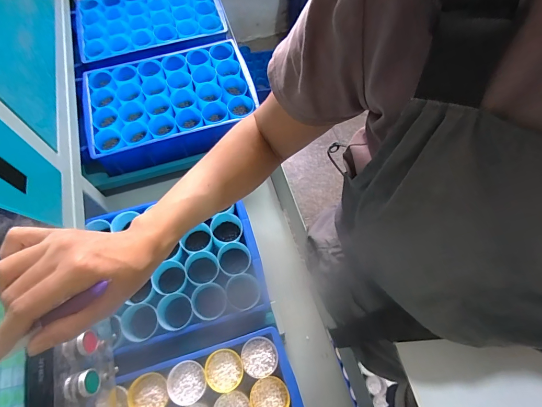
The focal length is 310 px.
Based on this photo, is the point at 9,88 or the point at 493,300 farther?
the point at 9,88

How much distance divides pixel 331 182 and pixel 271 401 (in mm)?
1071

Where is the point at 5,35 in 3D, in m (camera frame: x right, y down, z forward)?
(-0.439, -0.277, 0.501)

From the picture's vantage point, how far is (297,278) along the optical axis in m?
0.760

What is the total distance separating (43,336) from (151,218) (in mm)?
130

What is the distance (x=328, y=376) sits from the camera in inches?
26.33

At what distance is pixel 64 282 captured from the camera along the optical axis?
0.224m

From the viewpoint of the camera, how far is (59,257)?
0.762 feet

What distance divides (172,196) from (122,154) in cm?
46.0

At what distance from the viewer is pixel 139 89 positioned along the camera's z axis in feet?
2.513

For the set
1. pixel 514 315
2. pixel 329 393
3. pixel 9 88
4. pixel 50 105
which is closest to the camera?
pixel 514 315

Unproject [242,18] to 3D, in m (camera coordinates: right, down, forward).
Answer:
(-0.156, -0.976, 1.649)

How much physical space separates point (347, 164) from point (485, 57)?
0.208 m

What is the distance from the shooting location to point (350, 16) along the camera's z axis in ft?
0.646

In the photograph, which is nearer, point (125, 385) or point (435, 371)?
point (435, 371)

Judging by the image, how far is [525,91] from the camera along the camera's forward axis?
0.161 metres

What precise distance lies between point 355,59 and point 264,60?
1499 millimetres

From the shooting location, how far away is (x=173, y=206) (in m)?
0.317

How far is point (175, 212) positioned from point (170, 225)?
0.049 ft

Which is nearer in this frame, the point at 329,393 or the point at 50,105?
the point at 50,105

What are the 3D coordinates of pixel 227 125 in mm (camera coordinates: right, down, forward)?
(-105, -183, 734)

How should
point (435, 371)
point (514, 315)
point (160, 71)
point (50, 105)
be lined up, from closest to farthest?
point (514, 315) → point (435, 371) → point (50, 105) → point (160, 71)

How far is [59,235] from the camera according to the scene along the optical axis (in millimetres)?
258
